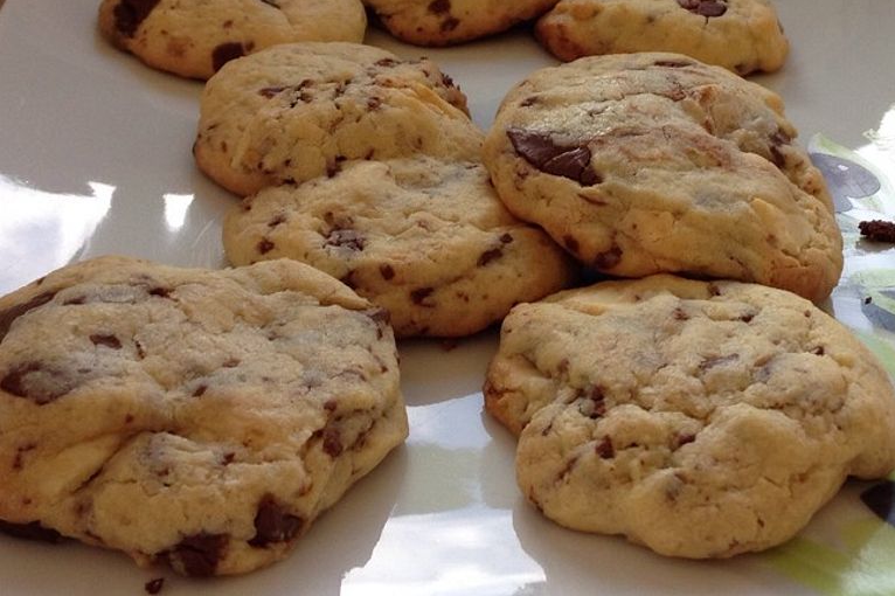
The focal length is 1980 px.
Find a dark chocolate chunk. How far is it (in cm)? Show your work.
Location: (554, 156)
Edges: (506, 133), (599, 178)
Span in the image = √((599 - 506)² + (178 - 133)²) = 103 px
Actual span ≈ 2.3 cm
Distance = focal length × actual span / span in the image = 1980 × 2.3 / 103 = 44.2 cm
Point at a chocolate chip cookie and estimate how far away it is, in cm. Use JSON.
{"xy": [687, 411], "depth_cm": 38.3}
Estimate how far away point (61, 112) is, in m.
0.481
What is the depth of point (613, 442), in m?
0.379
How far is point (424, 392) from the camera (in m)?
0.415
